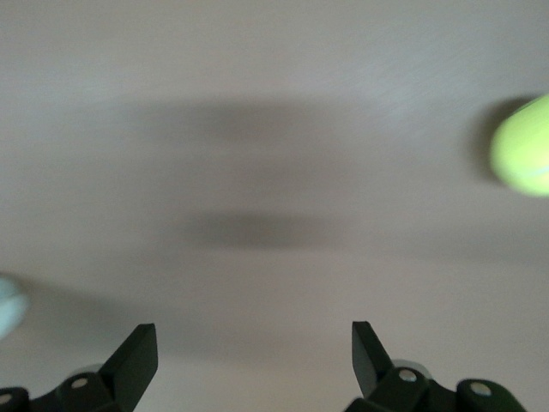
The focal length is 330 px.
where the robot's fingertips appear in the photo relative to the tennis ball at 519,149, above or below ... below
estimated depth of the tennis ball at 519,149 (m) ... 0.224
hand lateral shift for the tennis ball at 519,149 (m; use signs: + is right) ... +0.177
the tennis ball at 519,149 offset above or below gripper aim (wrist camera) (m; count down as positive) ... -0.091
